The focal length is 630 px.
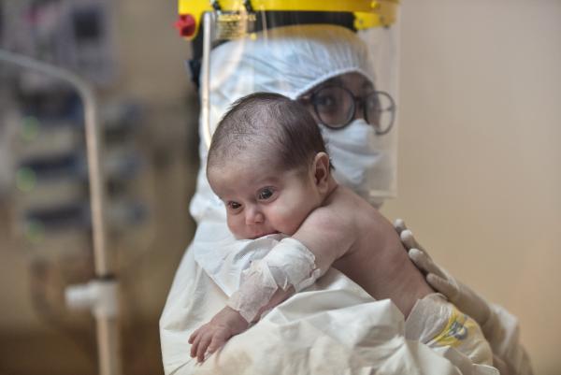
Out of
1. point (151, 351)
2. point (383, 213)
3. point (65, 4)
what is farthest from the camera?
point (65, 4)

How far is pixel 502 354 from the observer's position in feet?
2.93

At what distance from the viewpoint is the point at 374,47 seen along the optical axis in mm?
956

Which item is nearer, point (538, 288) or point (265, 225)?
point (265, 225)

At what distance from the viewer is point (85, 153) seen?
1.73m

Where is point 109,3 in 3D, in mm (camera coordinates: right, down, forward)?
(-479, -517, 1782)

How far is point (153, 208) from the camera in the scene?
1.88 metres

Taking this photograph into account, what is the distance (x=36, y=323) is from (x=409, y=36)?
1.42 m

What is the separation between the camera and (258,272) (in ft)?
1.96

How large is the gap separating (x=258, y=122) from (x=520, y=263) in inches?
24.5

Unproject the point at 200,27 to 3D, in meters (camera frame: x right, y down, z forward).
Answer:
(-0.11, -0.22, 0.88)

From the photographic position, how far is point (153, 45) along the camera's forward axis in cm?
185

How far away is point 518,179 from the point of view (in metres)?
1.09

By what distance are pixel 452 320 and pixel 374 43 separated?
435mm

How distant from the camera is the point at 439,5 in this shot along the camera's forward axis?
41.8 inches

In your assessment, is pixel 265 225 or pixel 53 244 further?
pixel 53 244

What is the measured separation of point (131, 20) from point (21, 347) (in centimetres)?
100

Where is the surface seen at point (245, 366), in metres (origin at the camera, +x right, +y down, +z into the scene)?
(-0.03, 0.16, 0.58)

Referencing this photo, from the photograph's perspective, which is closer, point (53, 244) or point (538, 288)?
point (538, 288)

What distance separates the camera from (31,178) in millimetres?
1740

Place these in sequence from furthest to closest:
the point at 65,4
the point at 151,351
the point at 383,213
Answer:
the point at 65,4, the point at 151,351, the point at 383,213

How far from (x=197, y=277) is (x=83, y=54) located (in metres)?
1.24

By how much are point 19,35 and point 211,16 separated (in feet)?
3.50
